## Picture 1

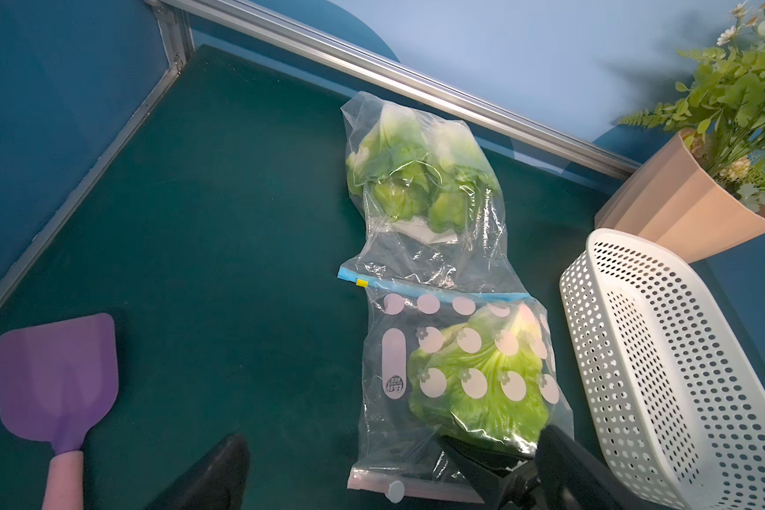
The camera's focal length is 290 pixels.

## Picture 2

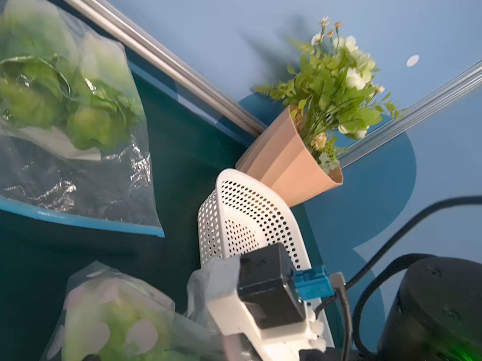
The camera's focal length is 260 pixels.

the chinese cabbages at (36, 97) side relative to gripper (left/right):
Left.
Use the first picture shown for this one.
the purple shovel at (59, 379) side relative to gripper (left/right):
Left.
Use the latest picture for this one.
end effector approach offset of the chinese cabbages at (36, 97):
24.5 cm.
